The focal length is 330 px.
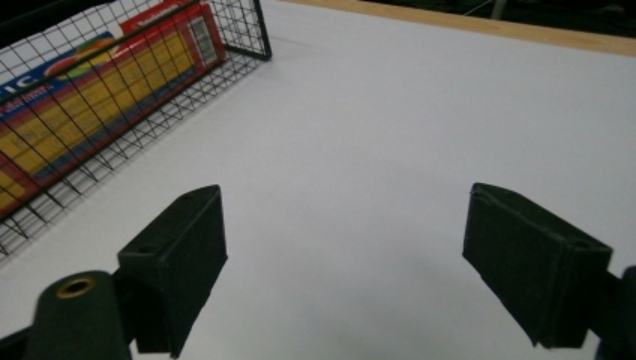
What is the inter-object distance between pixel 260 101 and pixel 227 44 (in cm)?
10.8

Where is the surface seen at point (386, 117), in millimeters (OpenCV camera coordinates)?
(55, -50, 261)

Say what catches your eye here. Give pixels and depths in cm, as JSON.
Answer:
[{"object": "basket", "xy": [96, 96], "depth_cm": 25.3}]

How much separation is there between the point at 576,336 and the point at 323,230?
0.142 metres

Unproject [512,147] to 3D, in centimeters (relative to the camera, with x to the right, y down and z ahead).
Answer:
(13.8, -2.3, 22.9)

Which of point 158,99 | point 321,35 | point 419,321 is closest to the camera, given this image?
point 419,321

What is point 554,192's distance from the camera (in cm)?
20.2

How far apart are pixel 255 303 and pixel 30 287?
137 mm

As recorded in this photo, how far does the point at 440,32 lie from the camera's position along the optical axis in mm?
342

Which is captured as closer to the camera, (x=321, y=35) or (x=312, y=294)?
(x=312, y=294)

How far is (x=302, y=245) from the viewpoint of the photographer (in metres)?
0.193

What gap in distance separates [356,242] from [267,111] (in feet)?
0.475

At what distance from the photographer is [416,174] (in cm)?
22.1

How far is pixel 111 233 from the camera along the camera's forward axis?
21.0 centimetres

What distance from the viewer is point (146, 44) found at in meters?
0.264

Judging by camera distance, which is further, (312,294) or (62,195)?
(62,195)

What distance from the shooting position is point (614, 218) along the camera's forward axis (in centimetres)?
18.7

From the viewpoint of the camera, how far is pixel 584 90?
26.2 centimetres
